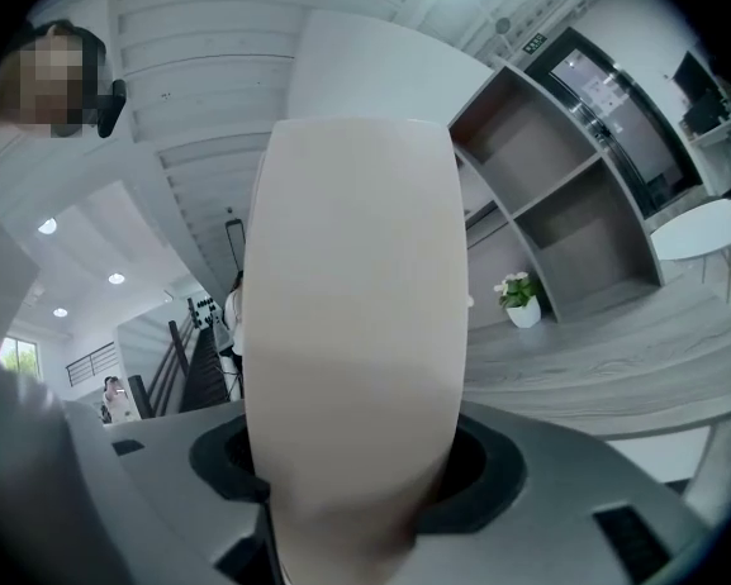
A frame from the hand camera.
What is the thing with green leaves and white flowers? It is a plant in a white pot.
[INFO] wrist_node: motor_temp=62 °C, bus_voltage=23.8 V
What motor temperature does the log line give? The log line gives a motor temperature of 62 °C.
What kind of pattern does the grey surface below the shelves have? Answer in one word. Woodgrain
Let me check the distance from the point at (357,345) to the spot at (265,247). Looks like 5cm.
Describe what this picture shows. A fisheye view of a bright indoor space shows a large pale object with rounded corners close to the camera, with people and stairs to the left and furniture to the right.
